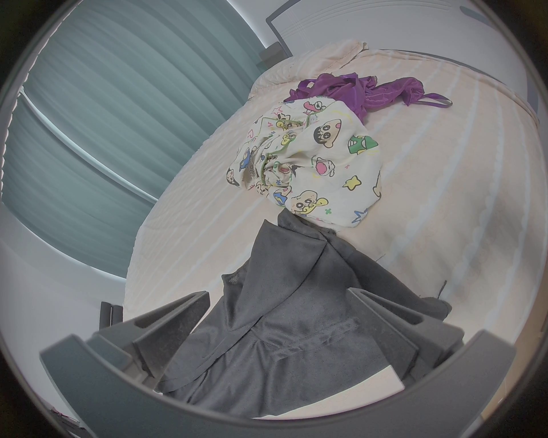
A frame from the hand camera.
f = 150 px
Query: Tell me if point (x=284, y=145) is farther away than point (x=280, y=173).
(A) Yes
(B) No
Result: B
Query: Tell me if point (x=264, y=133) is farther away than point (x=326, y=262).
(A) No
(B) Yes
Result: B
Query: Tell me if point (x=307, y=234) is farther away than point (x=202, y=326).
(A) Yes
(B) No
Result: B
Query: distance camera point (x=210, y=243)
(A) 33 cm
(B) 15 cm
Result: A
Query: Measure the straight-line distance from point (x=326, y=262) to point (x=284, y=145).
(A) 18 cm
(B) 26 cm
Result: A
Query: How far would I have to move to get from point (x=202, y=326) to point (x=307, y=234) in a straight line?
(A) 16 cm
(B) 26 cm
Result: B
